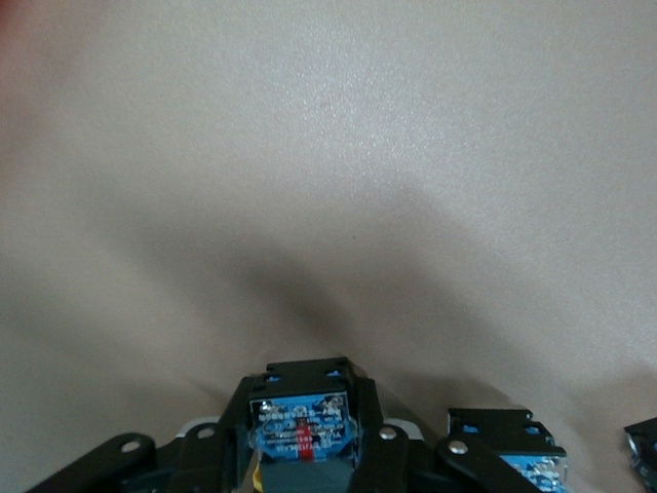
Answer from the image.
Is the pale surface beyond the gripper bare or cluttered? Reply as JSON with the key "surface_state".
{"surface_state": "bare"}
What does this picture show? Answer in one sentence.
A plain, pale grey surface with soft shadows on it, and black mechanical parts with blue circuit boards along the bottom edge.
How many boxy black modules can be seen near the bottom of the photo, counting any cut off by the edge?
Three modules
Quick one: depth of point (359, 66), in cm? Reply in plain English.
The estimated depth of point (359, 66) from the camera is 13.7cm.
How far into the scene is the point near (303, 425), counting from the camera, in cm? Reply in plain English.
The camera is separated from the point near (303, 425) by 13.1cm.
